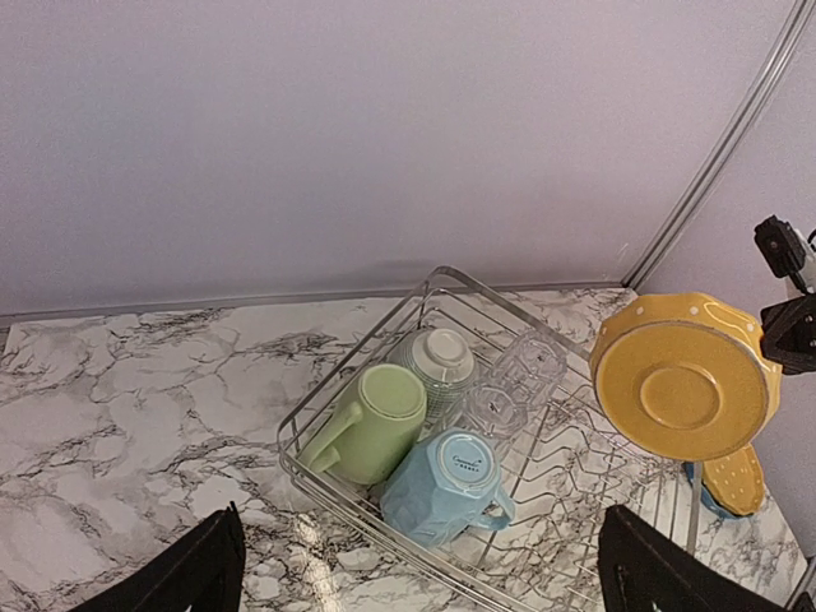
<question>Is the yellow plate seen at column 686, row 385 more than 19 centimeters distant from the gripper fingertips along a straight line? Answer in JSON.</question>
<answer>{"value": true}</answer>
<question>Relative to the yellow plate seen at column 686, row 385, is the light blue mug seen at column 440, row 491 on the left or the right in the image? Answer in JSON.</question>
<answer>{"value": "left"}</answer>
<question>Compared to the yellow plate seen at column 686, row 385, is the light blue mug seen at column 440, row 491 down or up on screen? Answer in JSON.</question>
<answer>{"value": "down"}</answer>
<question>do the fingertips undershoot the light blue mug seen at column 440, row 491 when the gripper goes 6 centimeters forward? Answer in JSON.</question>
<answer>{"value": true}</answer>
